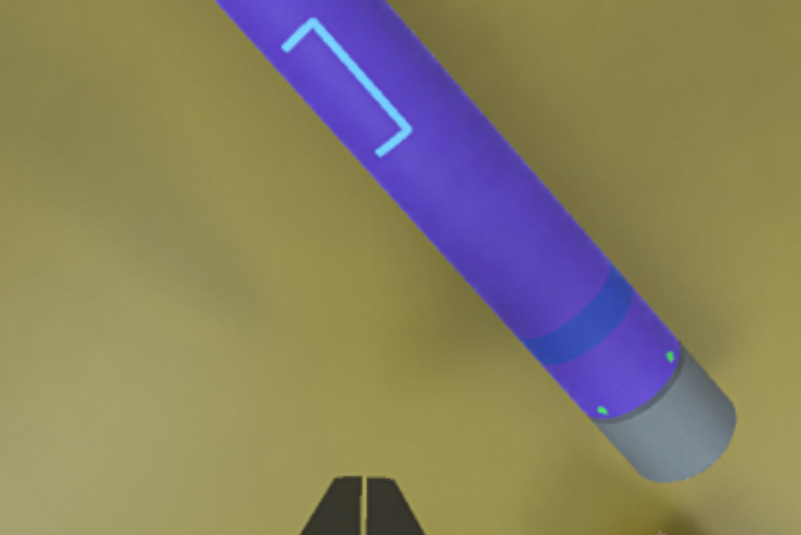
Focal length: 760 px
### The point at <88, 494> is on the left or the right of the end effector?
left

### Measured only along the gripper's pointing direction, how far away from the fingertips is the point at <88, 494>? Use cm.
1.8

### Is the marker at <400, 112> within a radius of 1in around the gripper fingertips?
no

